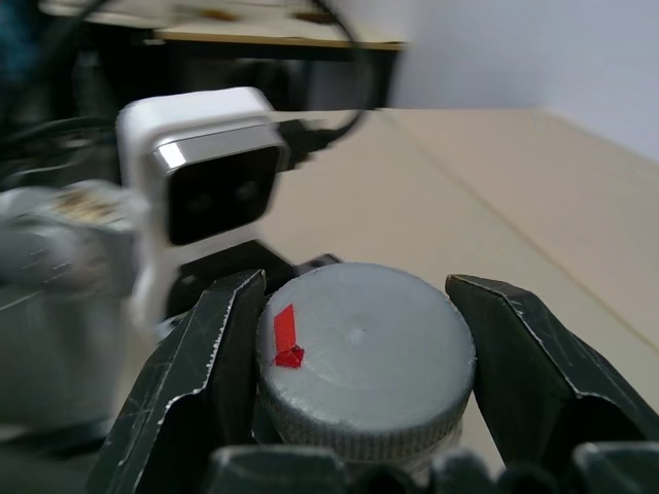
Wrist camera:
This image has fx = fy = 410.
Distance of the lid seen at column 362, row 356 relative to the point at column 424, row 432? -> 17 millimetres
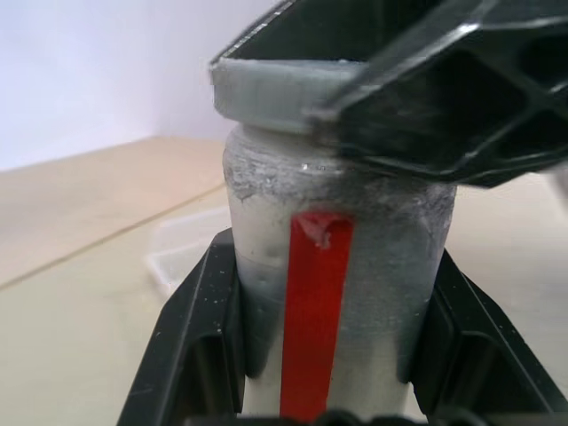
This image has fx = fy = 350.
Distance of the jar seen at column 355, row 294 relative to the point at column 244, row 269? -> 21 millimetres
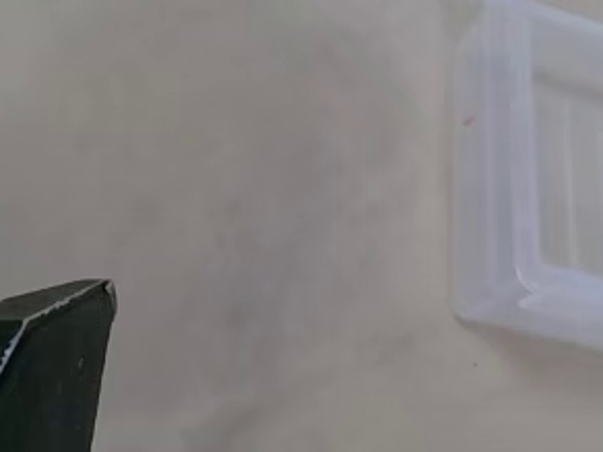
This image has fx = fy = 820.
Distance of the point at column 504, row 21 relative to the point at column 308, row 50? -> 57 millimetres
